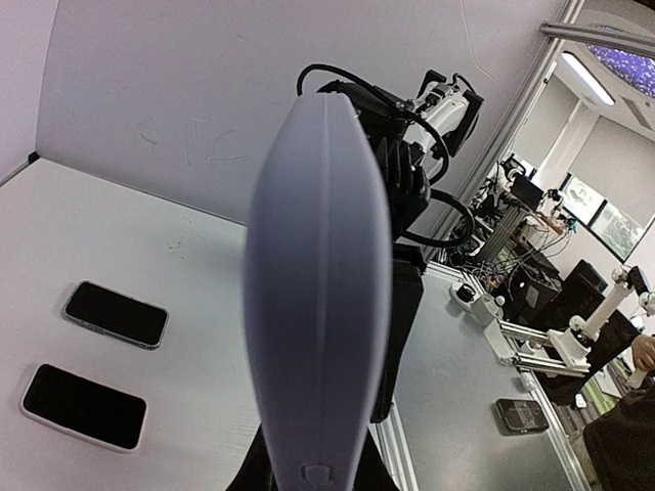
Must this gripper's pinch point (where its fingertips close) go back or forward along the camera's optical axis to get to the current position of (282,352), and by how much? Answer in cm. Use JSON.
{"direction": "back", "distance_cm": 4.6}

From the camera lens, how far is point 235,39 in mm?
595

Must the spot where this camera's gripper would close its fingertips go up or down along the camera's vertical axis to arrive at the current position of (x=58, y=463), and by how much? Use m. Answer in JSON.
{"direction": "down", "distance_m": 0.186}

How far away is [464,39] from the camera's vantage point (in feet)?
2.032

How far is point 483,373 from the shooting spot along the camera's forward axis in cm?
68.1

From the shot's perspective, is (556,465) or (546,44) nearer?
(556,465)

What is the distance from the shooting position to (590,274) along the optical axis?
11.895 feet

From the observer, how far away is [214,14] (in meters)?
0.560

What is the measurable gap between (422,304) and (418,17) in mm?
650

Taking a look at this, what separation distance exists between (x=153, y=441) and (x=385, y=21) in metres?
0.790

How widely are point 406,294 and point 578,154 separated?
19.188ft

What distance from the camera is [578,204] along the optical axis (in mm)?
4163

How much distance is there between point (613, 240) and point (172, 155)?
519.3 cm

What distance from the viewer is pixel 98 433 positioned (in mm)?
293

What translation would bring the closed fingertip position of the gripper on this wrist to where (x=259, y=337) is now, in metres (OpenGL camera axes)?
(-0.008, 0.039, 0.045)

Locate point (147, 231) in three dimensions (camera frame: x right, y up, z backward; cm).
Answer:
(-32.6, 1.6, -61.6)

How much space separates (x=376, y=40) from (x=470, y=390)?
73.4 centimetres

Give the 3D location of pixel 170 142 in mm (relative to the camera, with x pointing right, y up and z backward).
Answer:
(-321, 212, -695)

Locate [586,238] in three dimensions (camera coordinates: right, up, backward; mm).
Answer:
(3831, 14, -3936)

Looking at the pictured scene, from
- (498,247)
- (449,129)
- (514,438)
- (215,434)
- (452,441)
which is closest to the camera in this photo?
(215,434)

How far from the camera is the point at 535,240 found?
3488 mm

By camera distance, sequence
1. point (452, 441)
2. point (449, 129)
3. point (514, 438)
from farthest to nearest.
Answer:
point (514, 438)
point (452, 441)
point (449, 129)

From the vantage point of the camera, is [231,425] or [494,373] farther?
[494,373]

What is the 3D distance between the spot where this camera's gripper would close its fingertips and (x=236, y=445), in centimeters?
35.6

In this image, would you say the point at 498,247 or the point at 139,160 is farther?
the point at 498,247

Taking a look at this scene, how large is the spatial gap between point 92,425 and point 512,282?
10.113 ft

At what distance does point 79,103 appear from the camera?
612mm
